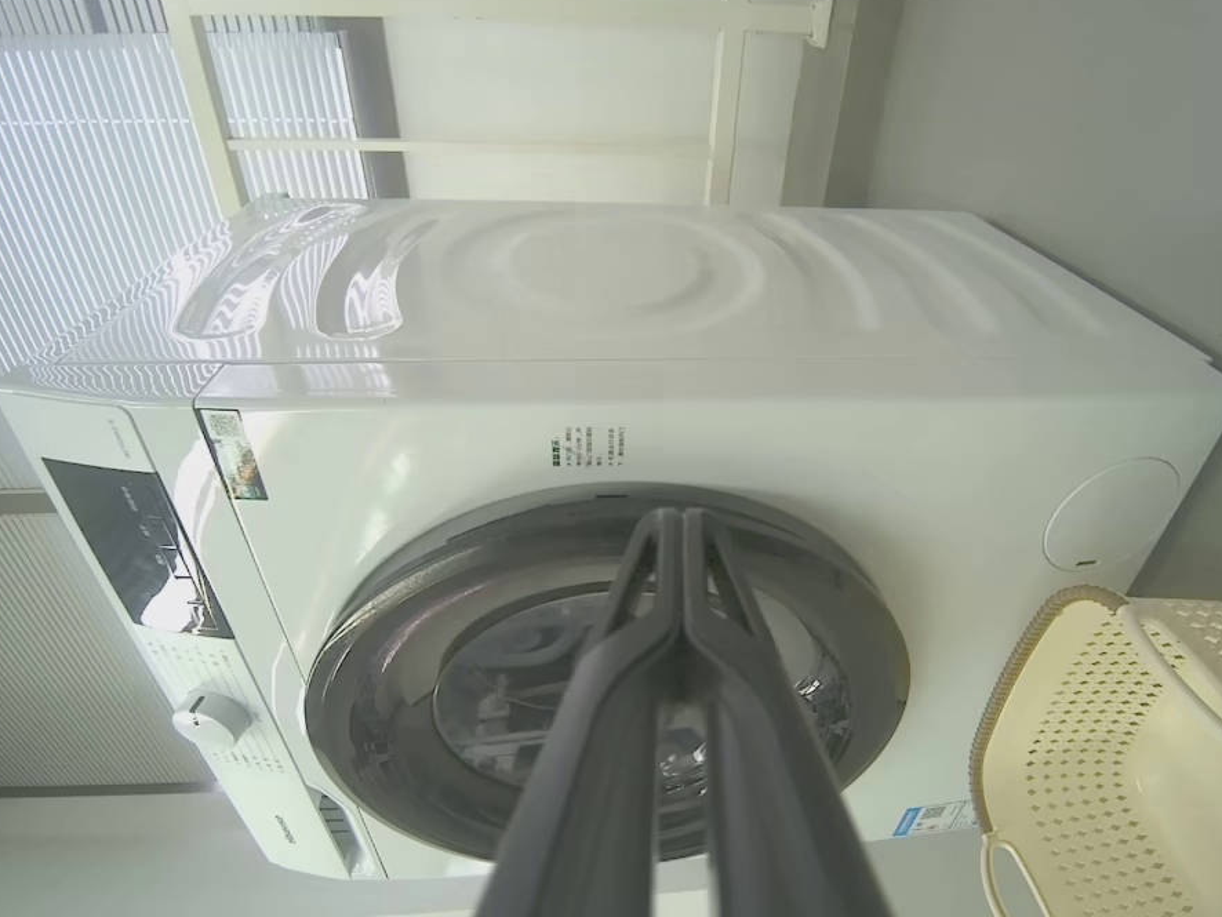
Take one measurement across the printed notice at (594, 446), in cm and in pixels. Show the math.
True span ≈ 4.6 cm
Opposite edges: (551, 446), (625, 446)
Span in pixels = 625 − 551 = 74 px
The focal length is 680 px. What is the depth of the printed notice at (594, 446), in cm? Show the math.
Distance from the camera = focal length × true span / span in pixels = 680 × 4.6 / 74 = 42.3 cm
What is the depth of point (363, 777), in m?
0.554
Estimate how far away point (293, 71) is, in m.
1.103
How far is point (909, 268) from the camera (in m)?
0.615
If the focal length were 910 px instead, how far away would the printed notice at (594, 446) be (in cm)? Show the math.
Distance from the camera = focal length × true span / span in pixels = 910 × 4.6 / 74 = 56.6 cm
